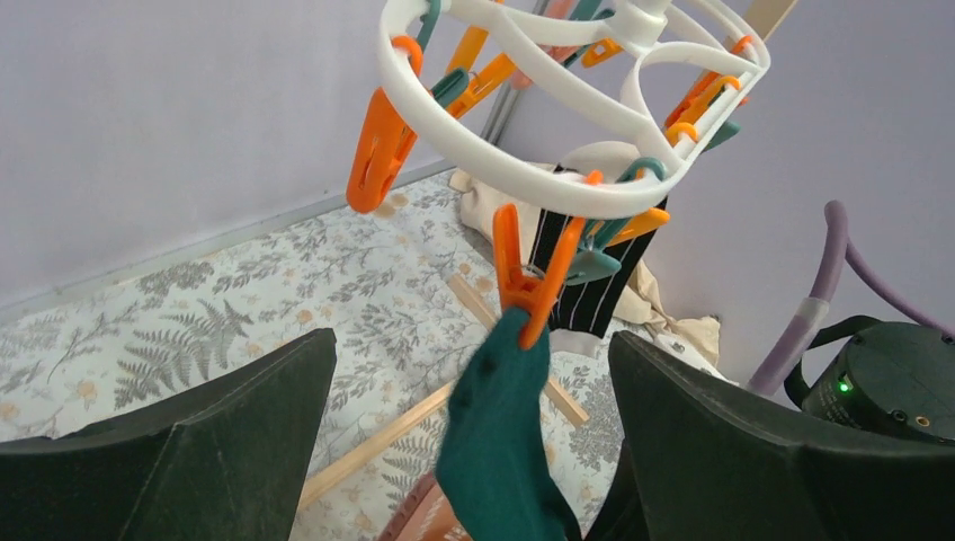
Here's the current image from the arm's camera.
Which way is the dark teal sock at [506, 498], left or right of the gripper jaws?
right
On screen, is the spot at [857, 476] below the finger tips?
Yes
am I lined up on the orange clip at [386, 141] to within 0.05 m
Yes
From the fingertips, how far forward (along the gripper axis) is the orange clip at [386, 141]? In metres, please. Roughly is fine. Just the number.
0.09
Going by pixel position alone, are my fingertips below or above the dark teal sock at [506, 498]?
Above
